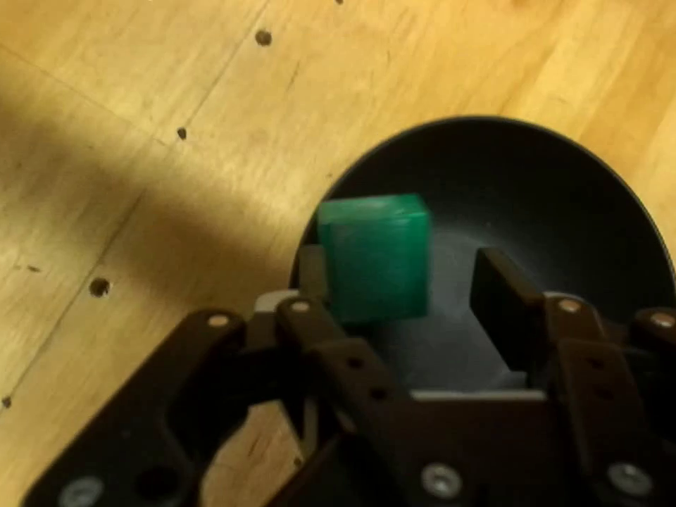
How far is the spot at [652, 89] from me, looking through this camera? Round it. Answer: 32 centimeters
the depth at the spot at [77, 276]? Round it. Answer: 26 centimeters
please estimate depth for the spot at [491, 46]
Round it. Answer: 31 centimeters
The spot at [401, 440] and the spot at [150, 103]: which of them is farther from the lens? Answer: the spot at [150, 103]
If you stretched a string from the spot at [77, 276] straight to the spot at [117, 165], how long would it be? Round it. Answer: 6 centimeters
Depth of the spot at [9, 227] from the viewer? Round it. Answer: 26 centimeters
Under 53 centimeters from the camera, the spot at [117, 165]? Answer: yes
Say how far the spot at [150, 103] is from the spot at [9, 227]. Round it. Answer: 10 centimeters
